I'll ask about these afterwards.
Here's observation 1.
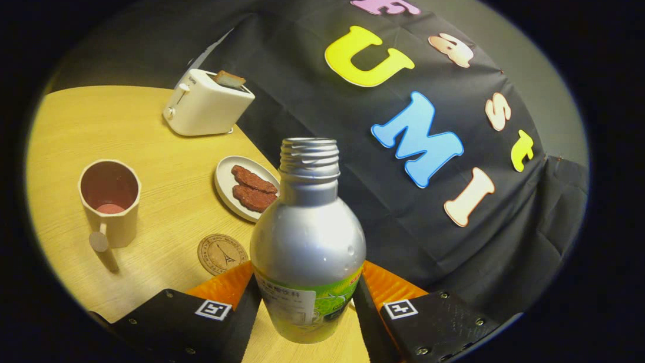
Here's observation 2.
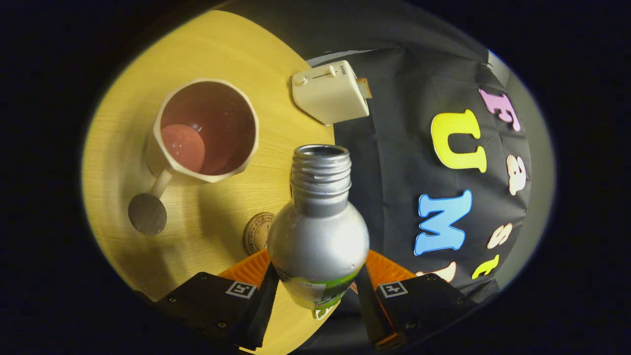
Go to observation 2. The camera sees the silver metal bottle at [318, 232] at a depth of 3.0 inches.
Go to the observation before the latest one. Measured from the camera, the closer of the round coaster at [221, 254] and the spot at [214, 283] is the spot at [214, 283].
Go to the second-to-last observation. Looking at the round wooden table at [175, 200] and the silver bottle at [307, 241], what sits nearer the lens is the silver bottle.
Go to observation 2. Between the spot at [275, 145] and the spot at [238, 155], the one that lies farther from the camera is the spot at [275, 145].
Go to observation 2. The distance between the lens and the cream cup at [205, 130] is 6.5 inches.
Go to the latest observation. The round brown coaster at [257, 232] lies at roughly 9.6 inches from the camera.
